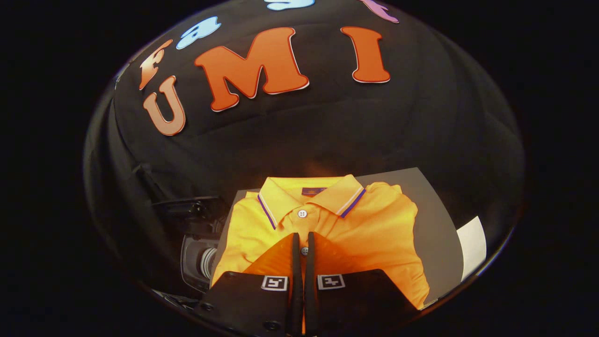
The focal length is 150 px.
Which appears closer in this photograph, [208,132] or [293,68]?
[293,68]

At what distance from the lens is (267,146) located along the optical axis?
1.892 ft

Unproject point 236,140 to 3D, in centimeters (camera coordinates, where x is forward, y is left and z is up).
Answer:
(54.6, 26.7, 14.1)

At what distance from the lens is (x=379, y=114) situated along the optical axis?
0.492 m

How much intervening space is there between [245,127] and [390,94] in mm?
571

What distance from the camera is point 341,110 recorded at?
0.486 meters

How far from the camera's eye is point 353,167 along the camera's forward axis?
671 mm

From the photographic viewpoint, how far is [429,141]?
56.2 centimetres

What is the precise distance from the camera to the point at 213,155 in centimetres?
58.8

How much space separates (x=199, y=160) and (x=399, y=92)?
940mm

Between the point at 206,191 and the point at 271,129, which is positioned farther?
the point at 206,191

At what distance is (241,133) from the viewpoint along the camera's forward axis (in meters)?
0.528

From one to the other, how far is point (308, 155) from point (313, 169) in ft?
0.287

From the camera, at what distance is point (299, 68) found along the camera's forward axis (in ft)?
1.219

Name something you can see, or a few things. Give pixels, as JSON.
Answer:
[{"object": "orange polo shirt", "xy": [369, 234]}, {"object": "white sheet", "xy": [472, 245]}, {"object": "collar button", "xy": [302, 214]}, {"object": "grey board", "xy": [435, 224]}]

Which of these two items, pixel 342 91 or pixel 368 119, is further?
pixel 368 119

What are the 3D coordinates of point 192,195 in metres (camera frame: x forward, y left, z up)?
(0.792, 0.748, -0.190)

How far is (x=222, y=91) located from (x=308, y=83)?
0.991 feet
